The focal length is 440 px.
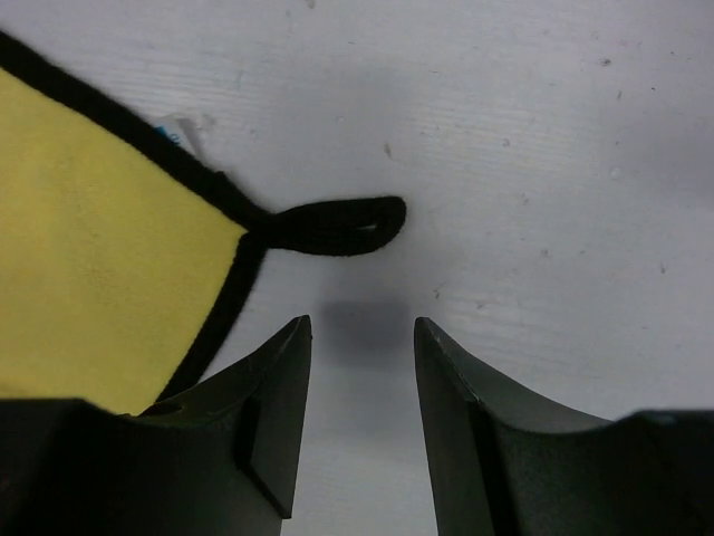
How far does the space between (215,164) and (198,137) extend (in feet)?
0.033

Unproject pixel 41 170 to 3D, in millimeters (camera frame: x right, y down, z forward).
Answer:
(-110, -36, 147)

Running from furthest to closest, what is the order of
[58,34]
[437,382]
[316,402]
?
[316,402], [58,34], [437,382]

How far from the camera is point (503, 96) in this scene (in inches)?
5.50

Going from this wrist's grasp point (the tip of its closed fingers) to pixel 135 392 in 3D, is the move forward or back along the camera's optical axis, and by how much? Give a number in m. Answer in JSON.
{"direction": "forward", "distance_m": 0.024}

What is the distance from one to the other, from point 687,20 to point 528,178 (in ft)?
0.211

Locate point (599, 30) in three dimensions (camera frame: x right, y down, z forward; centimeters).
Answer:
(7.2, -7.5, 13.4)

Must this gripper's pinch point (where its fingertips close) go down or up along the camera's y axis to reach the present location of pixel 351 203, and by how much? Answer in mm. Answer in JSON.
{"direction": "up", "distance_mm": 42}

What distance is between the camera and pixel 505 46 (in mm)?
135

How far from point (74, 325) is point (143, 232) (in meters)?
0.048

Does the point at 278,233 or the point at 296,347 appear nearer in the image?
the point at 296,347

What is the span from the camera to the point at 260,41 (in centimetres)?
13.5

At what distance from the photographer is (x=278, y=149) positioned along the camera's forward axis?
0.145 metres

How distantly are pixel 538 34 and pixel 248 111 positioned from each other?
9.4cm

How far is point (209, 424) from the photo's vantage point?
59mm

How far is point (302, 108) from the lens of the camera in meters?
0.141

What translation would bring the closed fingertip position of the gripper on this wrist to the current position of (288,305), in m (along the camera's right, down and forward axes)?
(-0.027, -0.007, 0.013)

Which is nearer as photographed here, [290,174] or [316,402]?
[290,174]

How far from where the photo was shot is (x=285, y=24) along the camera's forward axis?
134 mm

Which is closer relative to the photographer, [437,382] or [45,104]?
[437,382]

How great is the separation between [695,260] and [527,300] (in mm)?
61

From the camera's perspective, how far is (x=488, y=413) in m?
0.072

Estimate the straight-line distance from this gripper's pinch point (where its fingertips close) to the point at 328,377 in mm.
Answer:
34

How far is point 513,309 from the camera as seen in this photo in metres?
0.162

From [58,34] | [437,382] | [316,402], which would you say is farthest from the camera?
[316,402]

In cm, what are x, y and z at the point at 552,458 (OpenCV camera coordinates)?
(1.9, 1.9, 4.5)

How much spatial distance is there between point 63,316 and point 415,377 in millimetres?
136
